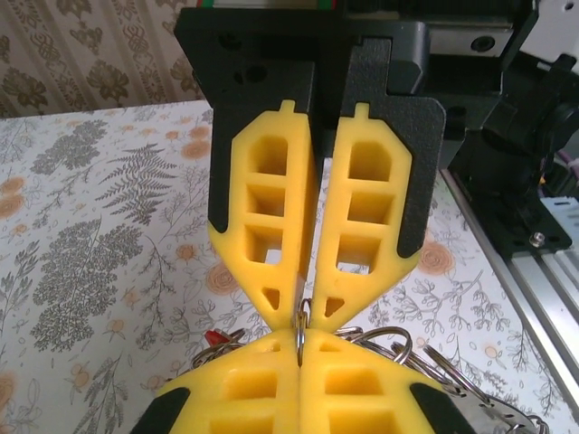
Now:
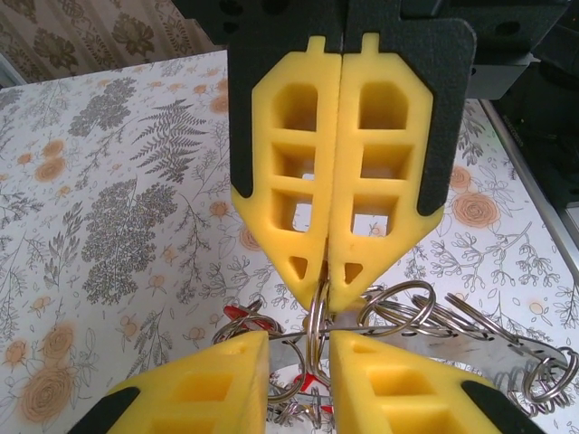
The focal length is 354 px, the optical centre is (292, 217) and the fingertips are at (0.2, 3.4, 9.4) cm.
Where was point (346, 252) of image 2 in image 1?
[331, 286]
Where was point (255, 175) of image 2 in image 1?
[230, 213]
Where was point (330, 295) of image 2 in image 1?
[310, 325]
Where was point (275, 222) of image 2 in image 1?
[248, 256]
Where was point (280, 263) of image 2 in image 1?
[254, 293]
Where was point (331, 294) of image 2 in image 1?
[311, 324]
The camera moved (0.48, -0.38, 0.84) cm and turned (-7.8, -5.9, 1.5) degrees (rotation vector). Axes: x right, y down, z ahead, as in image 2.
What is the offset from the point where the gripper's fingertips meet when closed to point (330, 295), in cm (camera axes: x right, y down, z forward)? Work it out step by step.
Match in image 1: (310, 325)
Lens distortion: small
Corrected for the turn = (310, 325) rotated by (7.8, 5.9, -1.5) degrees = (348, 274)
Parallax in y = 274 − 295 = -21 px
Pixels from centre = 274 − 217 = 57 px
Depth = (focal length × move down − pixels from centre × move ahead) / parallax = (354 × (-0.38) − 57 × 0.84) / (-21) = (-134.52 − 47.88) / (-21) = -182.4 / (-21) = 8.7 cm
Right of the camera = (x − centre x) × depth / focal length = (330 − 292) × 8.7 / 354 = 0.9 cm
Down from the camera = (y − centre y) × depth / focal length = (295 − 217) × 8.7 / 354 = 1.9 cm
From the fingertips = (right, down, depth) − fingertips = (0.9, 1.9, 8.7) − (0.2, 3.4, 9.4) = (0.7, -1.5, -0.7) cm
Between the fingers? maybe
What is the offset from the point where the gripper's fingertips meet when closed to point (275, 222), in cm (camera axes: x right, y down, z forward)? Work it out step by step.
Match in image 1: (248, 256)
Lens distortion: small
Corrected for the turn = (248, 256) rotated by (7.8, 5.9, -1.5) degrees = (285, 208)
Parallax in y = 208 − 222 = -14 px
Pixels from centre = 208 − 217 = -9 px
Depth = (focal length × move down − pixels from centre × move ahead) / parallax = (354 × (-0.38) − (-9) × 0.84) / (-14) = (-134.52 − (-7.56)) / (-14) = -126.96 / (-14) = 9.1 cm
Right of the camera = (x − centre x) × depth / focal length = (275 − 292) × 9.1 / 354 = -0.4 cm
Down from the camera = (y − centre y) × depth / focal length = (222 − 217) × 9.1 / 354 = 0.1 cm
From the fingertips = (right, down, depth) − fingertips = (-0.4, 0.1, 9.1) − (0.2, 3.4, 9.4) = (-0.6, -3.3, -0.3) cm
Between the fingers? no
